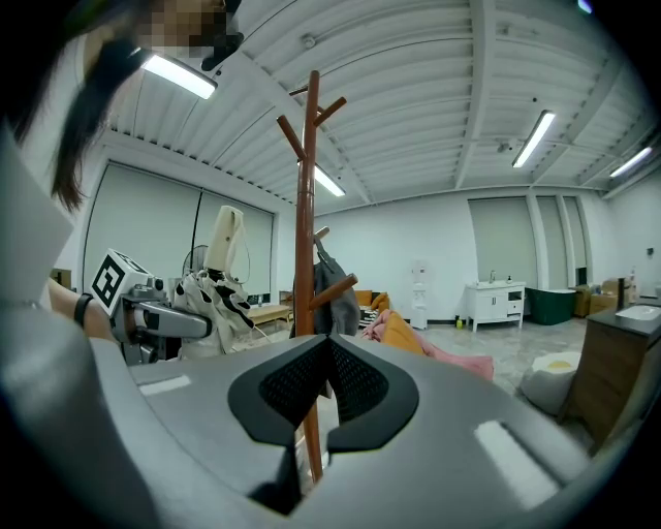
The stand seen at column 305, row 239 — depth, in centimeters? 25.0cm.
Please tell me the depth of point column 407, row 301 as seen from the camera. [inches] 111.2in.
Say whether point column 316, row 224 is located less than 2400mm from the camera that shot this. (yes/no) No.
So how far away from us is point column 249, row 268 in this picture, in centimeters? 303.5cm.
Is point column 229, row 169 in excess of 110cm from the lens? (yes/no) Yes.
